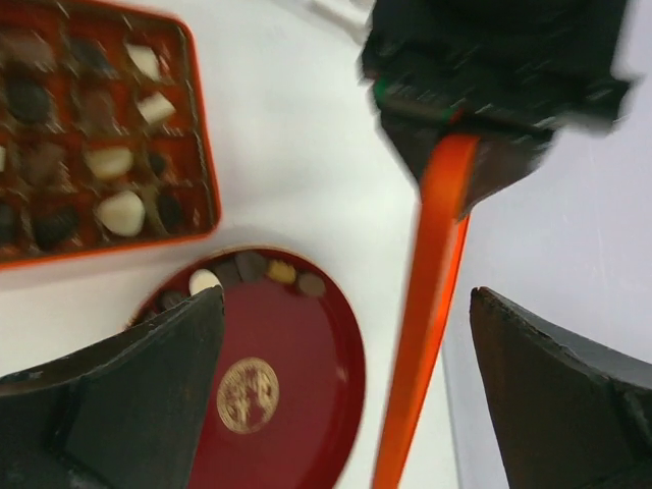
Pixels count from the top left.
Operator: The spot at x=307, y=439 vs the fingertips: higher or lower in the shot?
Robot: In the shot, the spot at x=307, y=439 appears lower than the fingertips.
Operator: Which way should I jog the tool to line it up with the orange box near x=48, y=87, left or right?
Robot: It's left for the orange box near x=48, y=87.
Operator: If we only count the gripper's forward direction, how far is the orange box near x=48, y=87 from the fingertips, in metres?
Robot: Approximately 0.205 m.
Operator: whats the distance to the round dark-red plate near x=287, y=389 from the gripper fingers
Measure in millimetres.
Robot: The gap is 359 mm.
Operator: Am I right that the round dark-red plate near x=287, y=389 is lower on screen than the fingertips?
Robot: Yes.
